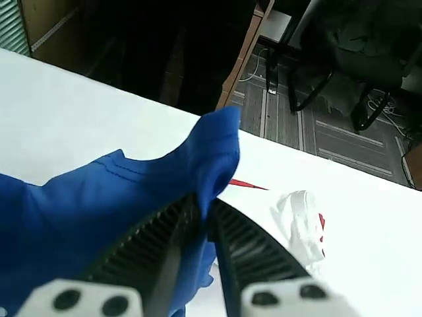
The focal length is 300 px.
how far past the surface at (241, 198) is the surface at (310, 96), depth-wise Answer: Roughly 1.26 m.
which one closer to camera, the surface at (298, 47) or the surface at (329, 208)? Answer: The closer one is the surface at (329, 208).
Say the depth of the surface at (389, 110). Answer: Roughly 2.11 m.
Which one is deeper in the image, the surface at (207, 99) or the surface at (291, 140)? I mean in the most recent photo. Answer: That would be the surface at (291, 140).
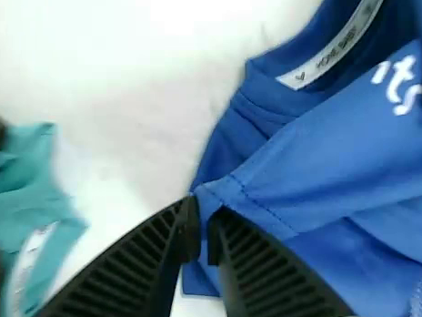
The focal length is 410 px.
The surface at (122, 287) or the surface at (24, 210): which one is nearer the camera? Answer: The surface at (122, 287), I think.
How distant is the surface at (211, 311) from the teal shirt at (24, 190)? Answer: 0.13 m
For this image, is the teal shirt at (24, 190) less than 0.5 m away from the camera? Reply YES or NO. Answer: YES.
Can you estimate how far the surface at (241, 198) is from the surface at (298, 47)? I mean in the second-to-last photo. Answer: Just about 1.84 m.
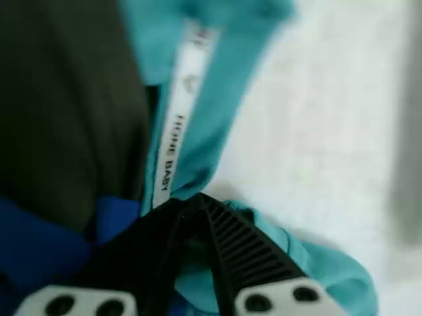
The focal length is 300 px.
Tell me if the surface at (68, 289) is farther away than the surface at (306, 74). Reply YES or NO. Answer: NO.
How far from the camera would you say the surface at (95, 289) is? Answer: It's 0.08 m away.
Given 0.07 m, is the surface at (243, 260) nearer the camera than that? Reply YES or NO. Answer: NO.
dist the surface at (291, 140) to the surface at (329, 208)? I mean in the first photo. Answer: ~1.18 m
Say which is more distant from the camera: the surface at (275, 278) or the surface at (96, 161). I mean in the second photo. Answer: The surface at (96, 161) is more distant.
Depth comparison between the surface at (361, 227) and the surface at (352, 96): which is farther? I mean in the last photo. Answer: That's the surface at (361, 227).
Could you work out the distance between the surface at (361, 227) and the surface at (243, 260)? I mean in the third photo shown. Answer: The distance is about 0.06 m.
